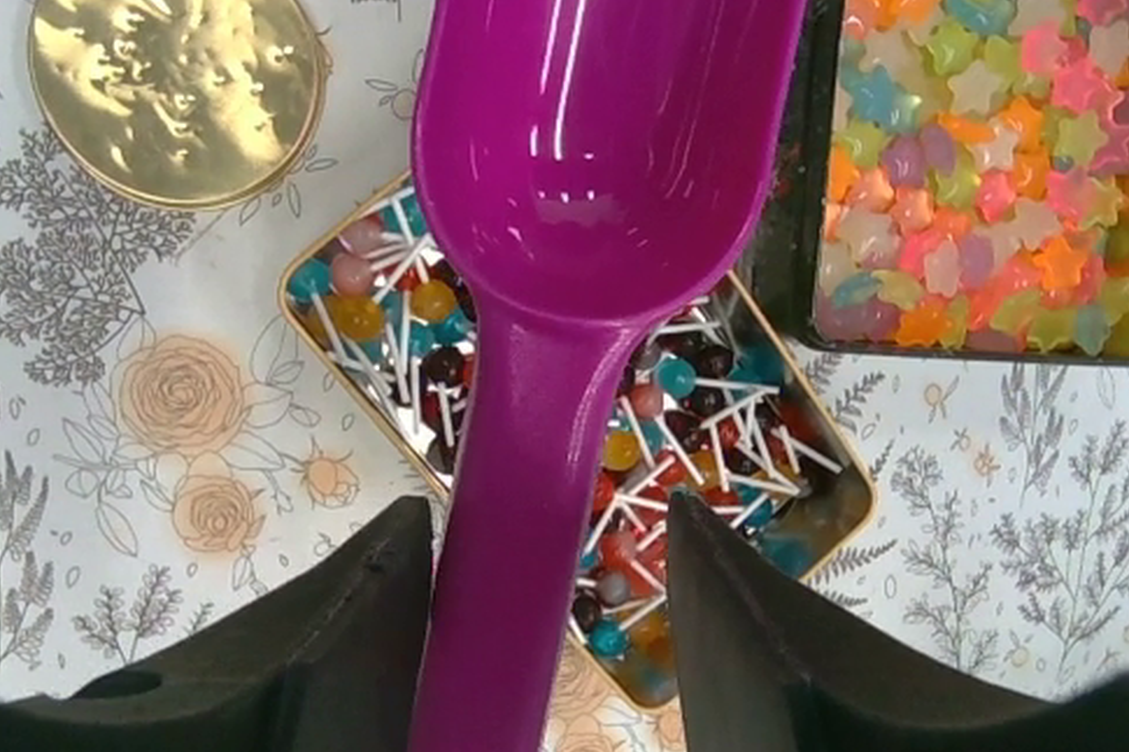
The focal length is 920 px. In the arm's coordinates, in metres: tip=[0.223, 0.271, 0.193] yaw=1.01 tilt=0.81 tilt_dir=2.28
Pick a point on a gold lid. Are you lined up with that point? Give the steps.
Gold lid: pixel (175, 61)
Spot straight below the gripper: (548, 516)
Offset right in the image ~ -0.070 m
Offset up in the image ~ 0.107 m
Image right, in the arm's axes = (cos(yaw), sin(yaw)) = (cos(1.01), sin(1.01)) = (0.532, 0.847)
Image up, in the arm's axes = (-sin(yaw), cos(yaw)) = (-0.847, 0.532)
Move = offset right * image right + offset up * image up = -0.070 * (0.532, 0.847) + 0.107 * (-0.847, 0.532) = (-0.128, -0.002) m
Target = tip + move = (0.223, 0.271) + (-0.128, -0.002) = (0.095, 0.269) m
Length of the move = sqrt((-0.128)**2 + (-0.002)**2) = 0.128 m
Lined up (within 0.02 m)? 0.128 >= 0.02, so no
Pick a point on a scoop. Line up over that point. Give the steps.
Scoop: pixel (620, 15)
Spot straight below the gripper: (548, 516)
Offset right in the image ~ 0.012 m
Offset up in the image ~ 0.079 m
Image right, in the arm's axes = (cos(yaw), sin(yaw)) = (cos(1.01), sin(1.01)) = (0.532, 0.847)
Image up, in the arm's axes = (-sin(yaw), cos(yaw)) = (-0.847, 0.532)
Move = offset right * image right + offset up * image up = 0.012 * (0.532, 0.847) + 0.079 * (-0.847, 0.532) = (-0.061, 0.052) m
Target = tip + move = (0.223, 0.271) + (-0.061, 0.052) = (0.162, 0.323) m
Length of the move = sqrt((-0.061)**2 + 0.052**2) = 0.080 m
Lined up before moving (within 0.02 m)? 0.080 >= 0.02, so no
